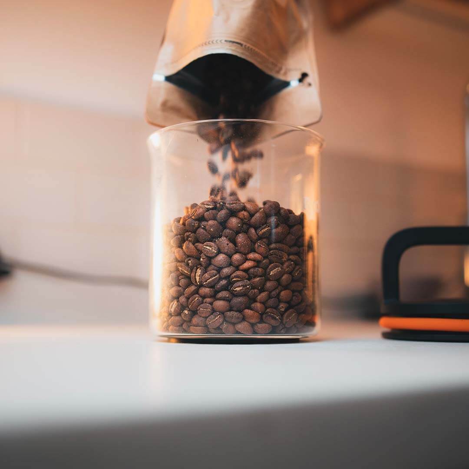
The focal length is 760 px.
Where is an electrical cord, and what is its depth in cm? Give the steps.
Pixel: (77, 274)
Edge pixels: (7, 263), (147, 285)
Size in pixels = √((147 − 7)² + (285 − 263)²) = 142 px
Physical size ≈ 13.5 cm
Distance = focal length × physical size / size in pixels = 760 × 13.5 / 142 = 72.3 cm
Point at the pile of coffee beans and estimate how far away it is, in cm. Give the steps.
Pixel: (236, 269)
Edge pixels: (163, 274), (305, 268)
Size in pixels = √((305 − 163)² + (274 − 268)²) = 142 px
Physical size ≈ 9.3 cm
Distance = focal length × physical size / size in pixels = 760 × 9.3 / 142 = 49.8 cm
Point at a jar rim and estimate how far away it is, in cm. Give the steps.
Pixel: (240, 120)
Edge pixels: (151, 133), (323, 137)
Size in pixels = √((323 − 151)² + (137 − 133)²) = 172 px
Physical size ≈ 12.0 cm
Distance = focal length × physical size / size in pixels = 760 × 12.0 / 172 = 53.0 cm
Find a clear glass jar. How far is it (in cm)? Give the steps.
Pixel: (234, 229)
Edge pixels: (234, 121), (234, 336)
Size in pixels = 336 − 121 = 215 px
Physical size ≈ 14.6 cm
Distance = focal length × physical size / size in pixels = 760 × 14.6 / 215 = 51.6 cm
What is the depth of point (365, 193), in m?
0.928
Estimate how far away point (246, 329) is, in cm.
49.1
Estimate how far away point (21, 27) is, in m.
0.716
